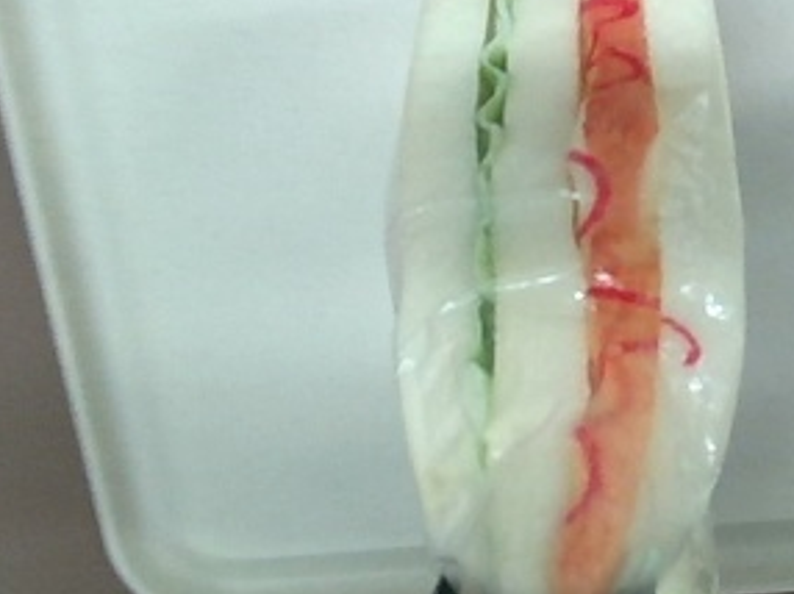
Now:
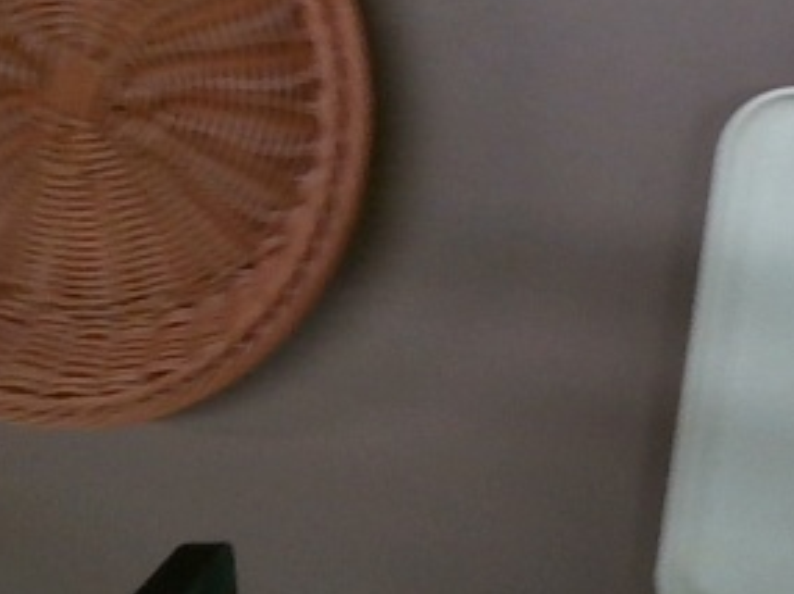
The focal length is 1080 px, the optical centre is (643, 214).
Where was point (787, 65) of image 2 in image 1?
out of view
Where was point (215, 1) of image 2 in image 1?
out of view
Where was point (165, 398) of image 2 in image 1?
out of view
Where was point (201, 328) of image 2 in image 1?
out of view
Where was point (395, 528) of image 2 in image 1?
out of view
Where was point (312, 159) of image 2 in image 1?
out of view
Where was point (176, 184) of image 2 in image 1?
out of view
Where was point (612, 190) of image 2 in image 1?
out of view
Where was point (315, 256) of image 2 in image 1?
out of view
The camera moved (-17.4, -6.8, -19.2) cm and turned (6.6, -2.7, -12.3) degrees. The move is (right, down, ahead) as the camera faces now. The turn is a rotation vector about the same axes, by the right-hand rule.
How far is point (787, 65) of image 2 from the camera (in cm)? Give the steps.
Match in image 1: out of view, so can't triangulate
Estimated depth ~ 47.4 cm
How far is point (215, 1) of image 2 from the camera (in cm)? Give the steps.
Match in image 1: out of view, so can't triangulate
Estimated depth ~ 47.4 cm
